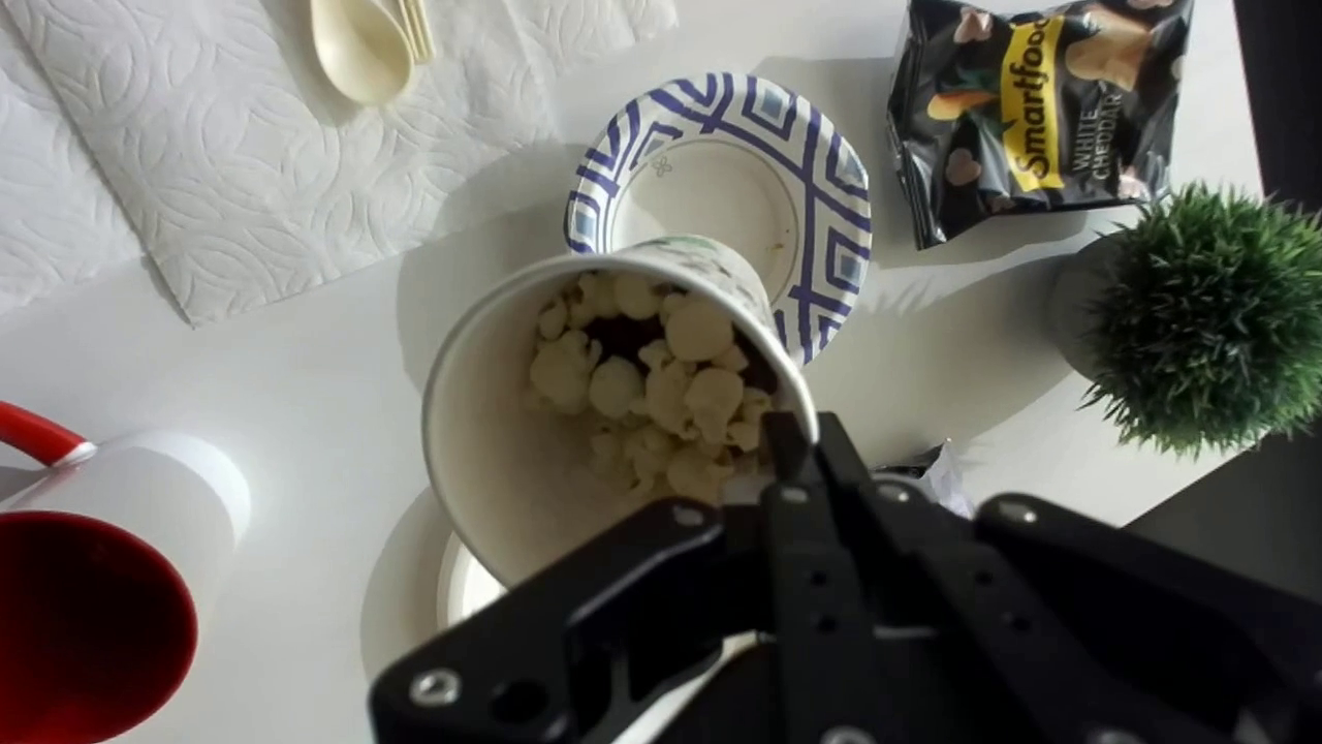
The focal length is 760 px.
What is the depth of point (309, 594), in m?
0.376
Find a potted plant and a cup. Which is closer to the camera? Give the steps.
Potted plant: at (1186, 298), depth ≈ 34.4 cm
Cup: at (530, 504), depth ≈ 19.5 cm
Comparison: 19.5 < 34.4
Answer: cup
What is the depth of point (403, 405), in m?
0.365
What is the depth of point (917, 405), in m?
0.441
